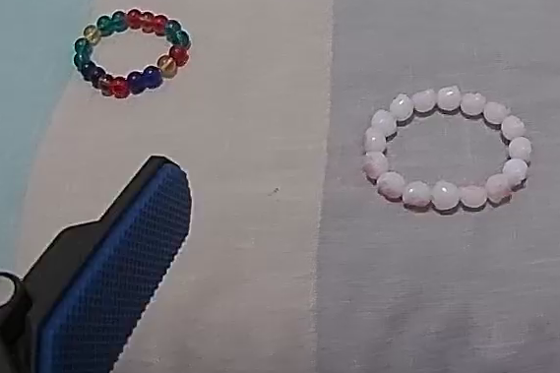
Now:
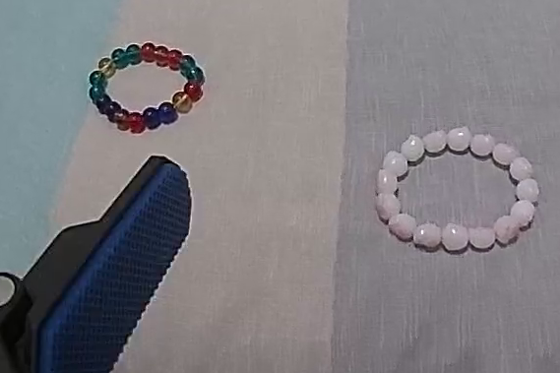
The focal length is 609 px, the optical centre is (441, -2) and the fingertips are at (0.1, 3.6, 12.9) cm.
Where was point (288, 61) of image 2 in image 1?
[274, 26]
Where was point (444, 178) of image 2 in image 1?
[434, 139]
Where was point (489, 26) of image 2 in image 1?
out of view
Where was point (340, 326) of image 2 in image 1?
[324, 292]
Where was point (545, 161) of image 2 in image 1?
[537, 124]
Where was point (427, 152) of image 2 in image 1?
[416, 111]
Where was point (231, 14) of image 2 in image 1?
out of view
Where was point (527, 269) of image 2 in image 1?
[519, 231]
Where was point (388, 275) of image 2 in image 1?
[376, 238]
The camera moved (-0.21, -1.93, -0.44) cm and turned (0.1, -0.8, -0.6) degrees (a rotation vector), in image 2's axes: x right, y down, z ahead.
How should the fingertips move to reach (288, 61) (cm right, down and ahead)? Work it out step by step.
Match in image 1: (274, 26)
Lens distortion: small
With the camera's turn undone = (274, 26) rotated by (-0.1, 0.8, 0.6) degrees = (283, 25)
Parallax in y = 25 - 61 = -36 px
Pixels from centre = 25 - (-2) = 27 px
Depth = (focal length · move down - pixels from centre · move ahead) / parallax = (609 · (-1.93) - 27 · (-0.44)) / (-36) = (-1175.37 - (-11.88)) / (-36) = -1163.49 / (-36) = 32.3 cm
Right of the camera ≈ -8.3 cm
Down from the camera ≈ 3.5 cm
From the fingertips = (right, down, depth) - fingertips = (-8.3, 3.5, 32.3) - (0.1, 3.6, 12.9) = (-8.4, -0.1, 19.4) cm
Between the fingers? no
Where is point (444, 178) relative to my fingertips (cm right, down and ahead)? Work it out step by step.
Match in image 1: (434, 139)
Lens distortion: too large to triangulate
Estimated depth ≈ 27.9 cm
Right of the camera ≈ 0.1 cm
Down from the camera ≈ 8.5 cm
From the fingertips = (right, down, depth) - fingertips = (0.1, 8.5, 27.9) - (0.1, 3.6, 12.9) = (0.0, 4.9, 15.0) cm
Between the fingers? no
